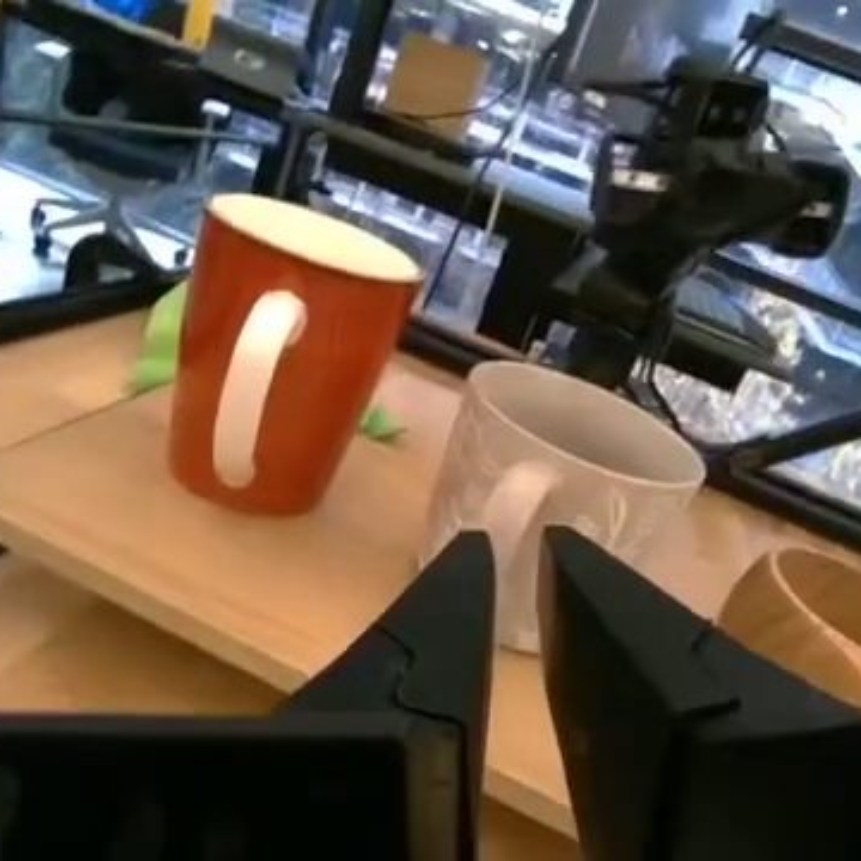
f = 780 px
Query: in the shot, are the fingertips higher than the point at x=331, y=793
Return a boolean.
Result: True
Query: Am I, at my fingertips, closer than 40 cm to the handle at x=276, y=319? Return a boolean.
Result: True
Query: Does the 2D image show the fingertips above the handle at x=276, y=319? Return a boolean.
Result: False
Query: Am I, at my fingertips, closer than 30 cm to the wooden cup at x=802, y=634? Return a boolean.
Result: True
